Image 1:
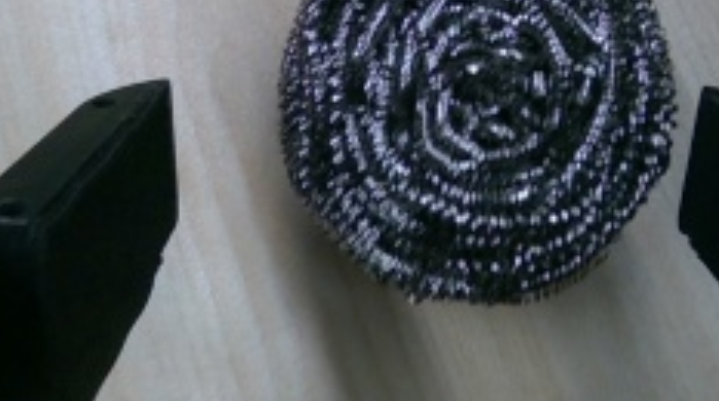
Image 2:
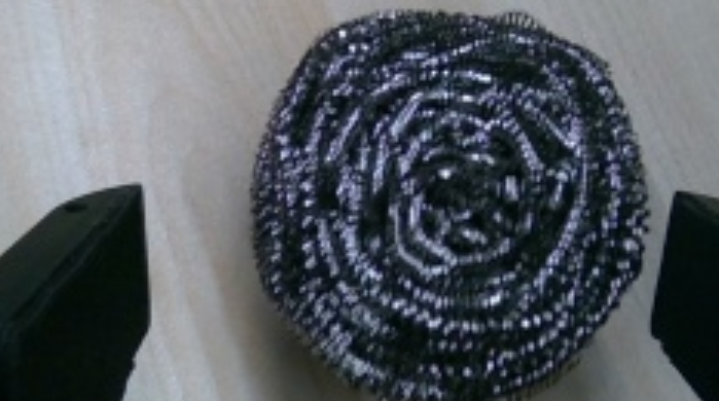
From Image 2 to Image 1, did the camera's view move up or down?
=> down
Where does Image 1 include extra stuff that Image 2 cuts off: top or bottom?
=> bottom
